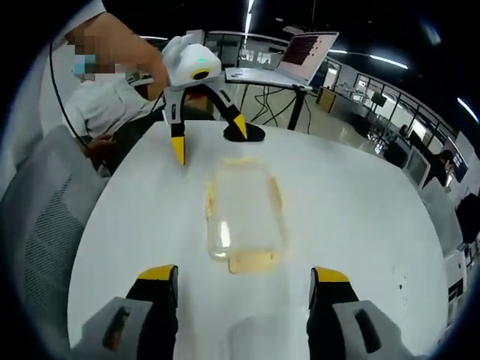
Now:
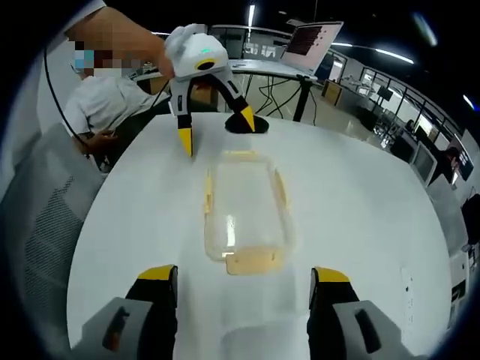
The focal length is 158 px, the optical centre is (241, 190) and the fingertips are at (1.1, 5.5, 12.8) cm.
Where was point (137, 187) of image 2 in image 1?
[138, 192]
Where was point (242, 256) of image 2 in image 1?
[243, 255]
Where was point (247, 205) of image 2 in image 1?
[246, 209]
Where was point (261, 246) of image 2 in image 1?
[260, 246]
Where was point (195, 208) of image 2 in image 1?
[193, 212]
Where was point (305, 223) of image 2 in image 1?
[301, 225]
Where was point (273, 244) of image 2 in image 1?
[271, 245]
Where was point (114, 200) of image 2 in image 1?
[116, 204]
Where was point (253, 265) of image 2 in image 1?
[253, 264]
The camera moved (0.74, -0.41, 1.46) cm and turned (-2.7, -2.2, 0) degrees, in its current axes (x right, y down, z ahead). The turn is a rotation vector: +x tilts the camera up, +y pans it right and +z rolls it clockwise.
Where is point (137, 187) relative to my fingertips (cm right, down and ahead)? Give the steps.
Match in image 1: (138, 192)
Lens distortion: too large to triangulate
Depth ≈ 21.9 cm
Right of the camera ≈ -16.9 cm
Down from the camera ≈ -0.5 cm
From the fingertips = (right, down, depth) − fingertips = (-16.9, -0.5, 21.9) − (1.1, 5.5, 12.8) = (-18.0, -6.0, 9.1) cm
Would closing now pinch that exact spot? no
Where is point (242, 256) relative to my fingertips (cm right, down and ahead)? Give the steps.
Match in image 1: (243, 255)
Lens distortion: small
With the camera's turn undone = (243, 255) rotated by (2.7, 2.2, 0) degrees = (249, 247)
Shift in y = 247 − 256 = -9 px, too small to triangulate
Depth ≈ 16.7 cm
Right of the camera ≈ 0.2 cm
Down from the camera ≈ 7.3 cm
From the fingertips = (right, down, depth) − fingertips = (0.2, 7.3, 16.7) − (1.1, 5.5, 12.8) = (-0.9, 1.8, 3.9) cm
Would closing now pinch that exact spot? no
